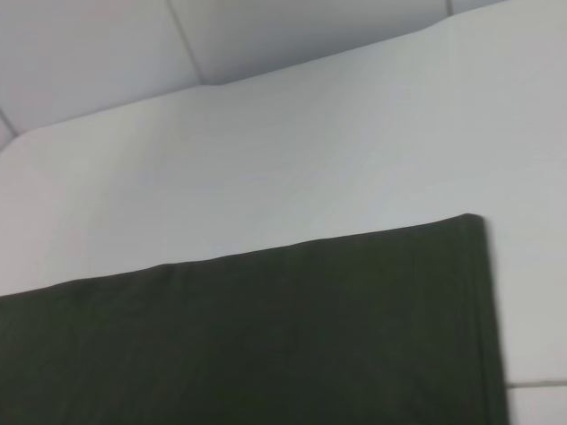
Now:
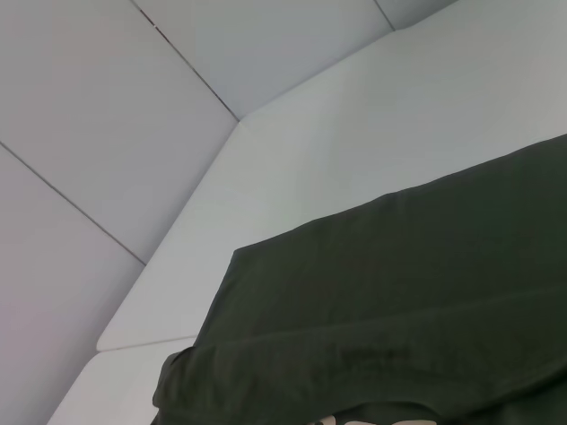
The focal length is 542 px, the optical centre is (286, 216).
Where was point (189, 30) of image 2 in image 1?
out of view
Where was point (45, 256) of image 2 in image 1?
out of view
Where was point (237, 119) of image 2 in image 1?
[14, 133]
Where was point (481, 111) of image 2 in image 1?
[273, 193]
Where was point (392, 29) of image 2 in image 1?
[202, 82]
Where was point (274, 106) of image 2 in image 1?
[60, 130]
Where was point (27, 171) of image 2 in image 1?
out of view
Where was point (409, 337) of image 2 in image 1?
out of view
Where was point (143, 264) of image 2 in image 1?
out of view
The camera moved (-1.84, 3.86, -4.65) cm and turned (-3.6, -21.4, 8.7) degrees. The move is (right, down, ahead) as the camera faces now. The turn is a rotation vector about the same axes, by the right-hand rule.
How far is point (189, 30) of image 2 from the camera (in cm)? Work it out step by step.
Same point in image 1: out of view, so can't triangulate
Depth ≈ 101.7 cm
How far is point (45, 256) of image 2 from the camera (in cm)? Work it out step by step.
Same point in image 1: out of view, so can't triangulate
Depth ≈ 83.0 cm
